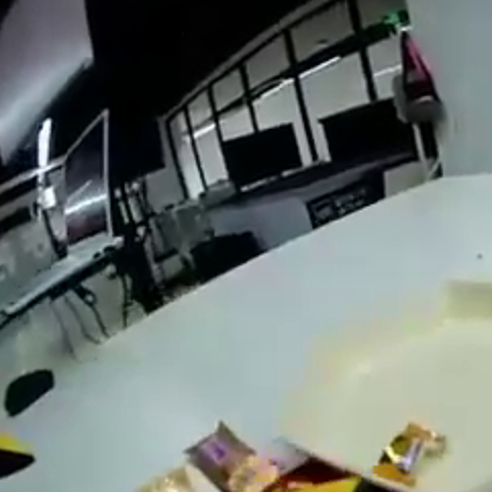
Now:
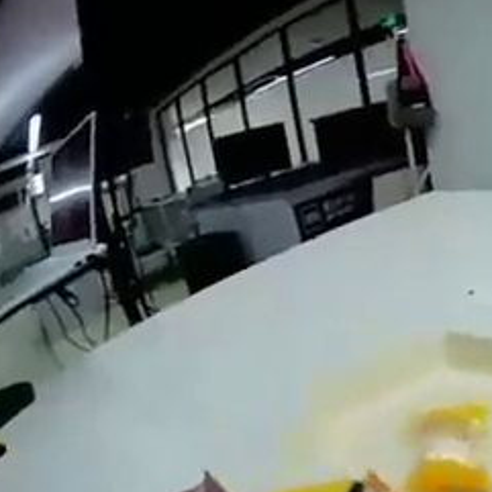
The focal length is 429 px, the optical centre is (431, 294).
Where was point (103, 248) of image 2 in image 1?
[119, 240]
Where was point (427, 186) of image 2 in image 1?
[437, 174]
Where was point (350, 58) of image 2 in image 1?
[355, 57]
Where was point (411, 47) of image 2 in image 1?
[415, 42]
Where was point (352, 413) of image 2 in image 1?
[362, 362]
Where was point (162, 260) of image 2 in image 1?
[178, 264]
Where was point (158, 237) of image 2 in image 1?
[173, 243]
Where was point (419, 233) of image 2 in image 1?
[429, 213]
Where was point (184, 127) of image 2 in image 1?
[194, 134]
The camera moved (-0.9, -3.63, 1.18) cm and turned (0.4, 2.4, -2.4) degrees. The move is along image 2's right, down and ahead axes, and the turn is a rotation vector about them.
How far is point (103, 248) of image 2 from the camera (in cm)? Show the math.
Same point in image 1: (119, 240)
Lens distortion: too large to triangulate
Depth by eye ~ 57.0 cm
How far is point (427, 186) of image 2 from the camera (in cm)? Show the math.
Same point in image 1: (437, 174)
Lens distortion: small
Corrected for the turn = (437, 174) rotated by (-0.4, -2.4, 2.4) degrees = (424, 177)
Shift in y = 177 - 186 = -9 px, too small to triangulate
Depth by eye ~ 277.5 cm
